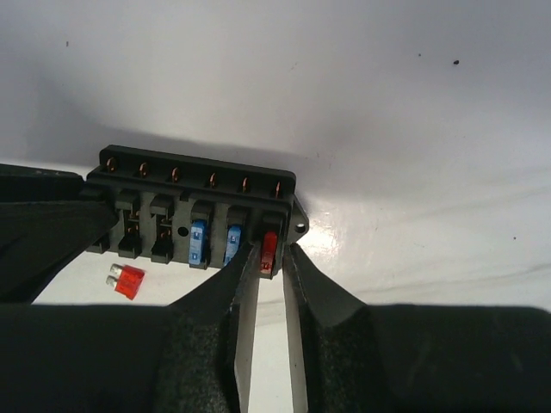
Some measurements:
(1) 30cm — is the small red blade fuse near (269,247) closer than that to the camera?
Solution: Yes
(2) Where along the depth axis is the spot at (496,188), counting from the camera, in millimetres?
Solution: Roughly 168mm from the viewpoint.
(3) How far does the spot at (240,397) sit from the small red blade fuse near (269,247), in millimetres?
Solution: 77mm or so.
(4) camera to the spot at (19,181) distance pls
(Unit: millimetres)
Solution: 133mm or so.
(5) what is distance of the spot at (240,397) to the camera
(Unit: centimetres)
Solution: It's roughly 7.7cm from the lens.
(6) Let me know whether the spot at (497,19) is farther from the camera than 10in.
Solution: No
